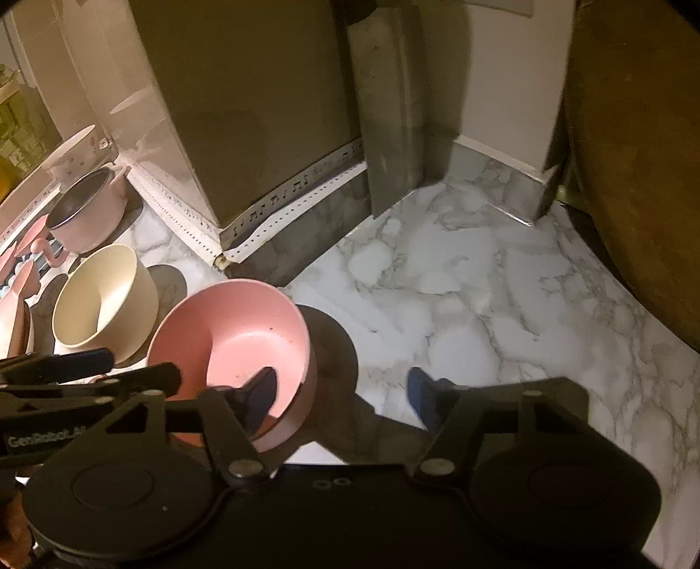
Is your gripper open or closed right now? Open
Range to the pink bowl at pixel <245, 337>? 22 cm
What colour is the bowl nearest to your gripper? The bowl nearest to my gripper is pink.
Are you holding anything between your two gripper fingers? No
